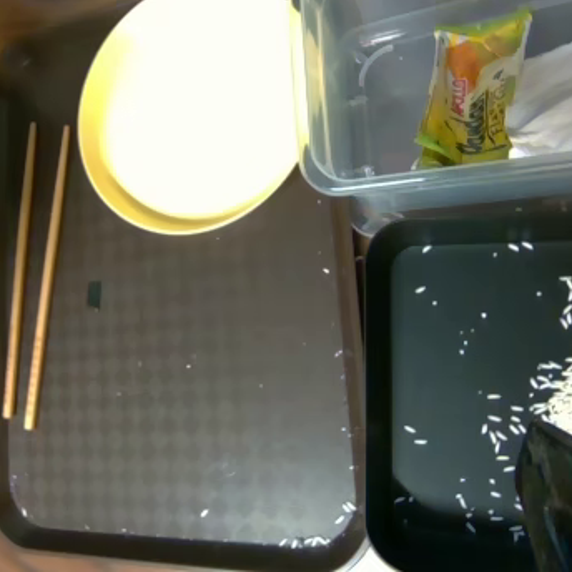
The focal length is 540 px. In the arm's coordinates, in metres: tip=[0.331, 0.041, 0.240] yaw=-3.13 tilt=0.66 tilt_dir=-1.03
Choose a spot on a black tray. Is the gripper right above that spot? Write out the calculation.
Black tray: at (433, 383)
Where the gripper would land: (398, 380)
Gap right in the image ≈ 0.020 m
Gap up in the image ≈ -0.001 m
Image right, in the arm's axes = (cos(yaw), sin(yaw)) = (cos(-3.13), sin(-3.13)) = (-1.000, -0.012)
Image up, in the arm's axes = (-sin(yaw), cos(yaw)) = (0.012, -1.000)
Move = gap right × image right + gap up × image up = 0.020 × (-1.000, -0.012) + (-0.001) × (0.012, -1.000) = (-0.020, 0.001) m
New position = tip + move = (0.331, 0.041) + (-0.020, 0.001) = (0.311, 0.042) m
Length of the move = √((-0.020)² + 0.001²) = 0.02002 m
Lined up (within 0.02 m)? 0.02002 ≥ 0.02, so no
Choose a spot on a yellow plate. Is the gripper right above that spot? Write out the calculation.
Yellow plate: at (188, 132)
Where the gripper would land: (398, 380)
Gap right in the image ≈ -0.140 m
Gap up in the image ≈ 0.172 m
Image right, in the arm's axes = (cos(yaw), sin(yaw)) = (cos(-3.13), sin(-3.13)) = (-1.000, -0.012)
Image up, in the arm's axes = (-sin(yaw), cos(yaw)) = (0.012, -1.000)
Move = gap right × image right + gap up × image up = -0.140 × (-1.000, -0.012) + 0.172 × (0.012, -1.000) = (0.142, -0.170) m
New position = tip + move = (0.331, 0.041) + (0.142, -0.170) = (0.473, -0.129) m
Length of the move = √(0.142² + (-0.170)²) = 0.222 m
Lined up (within 0.02 m)? 0.222 ≥ 0.02, so no
